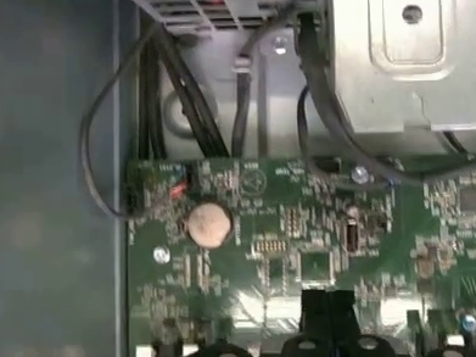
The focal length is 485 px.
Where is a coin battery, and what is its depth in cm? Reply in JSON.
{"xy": [208, 222], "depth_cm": 22.1}
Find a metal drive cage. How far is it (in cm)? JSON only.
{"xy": [412, 5], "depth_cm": 14.9}
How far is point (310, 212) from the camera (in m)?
0.227
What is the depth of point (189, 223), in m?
0.222
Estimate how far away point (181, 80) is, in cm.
23.8
